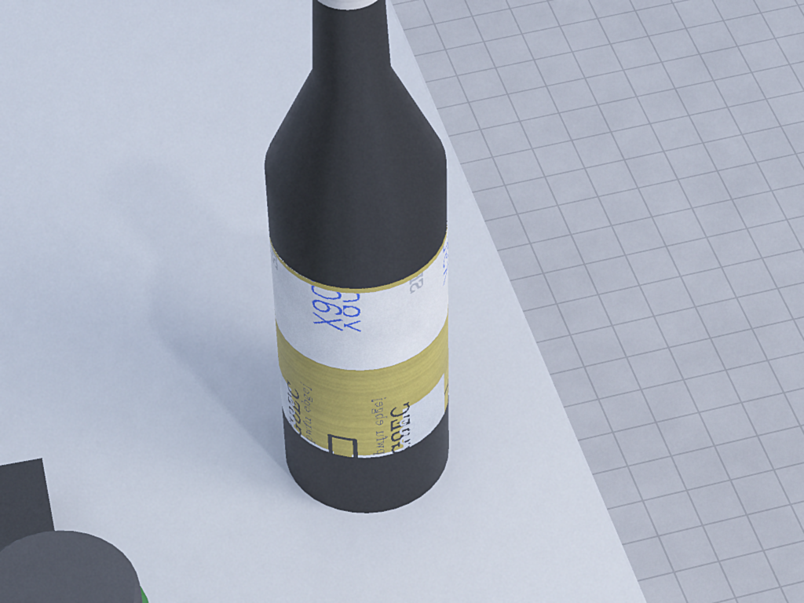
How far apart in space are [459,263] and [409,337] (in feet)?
0.62

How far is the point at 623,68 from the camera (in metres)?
2.52

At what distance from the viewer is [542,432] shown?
1.32m

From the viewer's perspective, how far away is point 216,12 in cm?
152.1

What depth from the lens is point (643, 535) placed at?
2163 mm

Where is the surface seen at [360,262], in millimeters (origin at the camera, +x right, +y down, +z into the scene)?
(-17, -16, 1166)

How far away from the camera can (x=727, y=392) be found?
225.8 cm

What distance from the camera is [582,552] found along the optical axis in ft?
4.17

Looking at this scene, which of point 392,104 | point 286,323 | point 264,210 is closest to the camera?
point 392,104

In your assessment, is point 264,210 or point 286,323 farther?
point 264,210

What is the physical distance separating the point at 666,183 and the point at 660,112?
87 millimetres

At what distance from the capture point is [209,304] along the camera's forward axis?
1377 mm

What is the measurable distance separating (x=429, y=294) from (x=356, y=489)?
11.9 centimetres

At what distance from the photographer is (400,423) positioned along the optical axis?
1.25m

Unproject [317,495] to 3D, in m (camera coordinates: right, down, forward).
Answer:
(-0.038, 0.088, 1.289)

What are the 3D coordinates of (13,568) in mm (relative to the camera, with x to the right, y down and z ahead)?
(-148, 102, 1080)

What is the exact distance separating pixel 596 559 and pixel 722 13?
4.479 feet

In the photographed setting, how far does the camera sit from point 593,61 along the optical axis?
252.4 cm

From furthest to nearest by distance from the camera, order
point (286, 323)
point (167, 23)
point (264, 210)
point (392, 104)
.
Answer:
point (167, 23)
point (264, 210)
point (286, 323)
point (392, 104)

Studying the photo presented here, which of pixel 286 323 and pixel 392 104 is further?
pixel 286 323

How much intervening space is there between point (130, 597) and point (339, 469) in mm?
215

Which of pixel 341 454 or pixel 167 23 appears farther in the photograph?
pixel 167 23

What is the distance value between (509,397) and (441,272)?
144 millimetres
